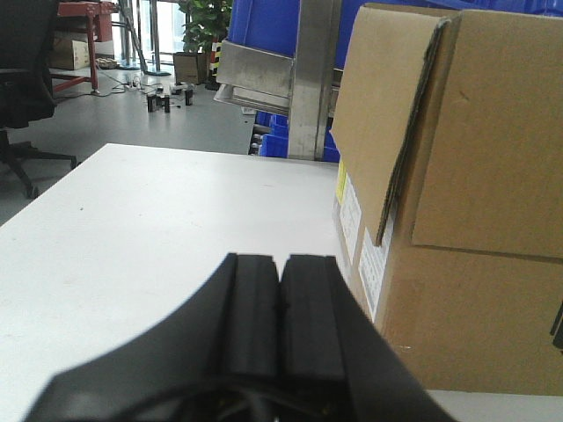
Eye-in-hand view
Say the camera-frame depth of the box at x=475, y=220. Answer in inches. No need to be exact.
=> 10 in.
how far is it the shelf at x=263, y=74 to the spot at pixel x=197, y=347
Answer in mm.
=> 690 mm.
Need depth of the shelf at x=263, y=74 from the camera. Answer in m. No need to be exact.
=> 0.72 m.
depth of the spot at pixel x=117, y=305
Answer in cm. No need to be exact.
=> 36 cm.
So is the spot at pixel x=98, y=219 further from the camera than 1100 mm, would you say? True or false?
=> False.
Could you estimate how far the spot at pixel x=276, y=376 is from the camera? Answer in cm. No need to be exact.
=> 7 cm.
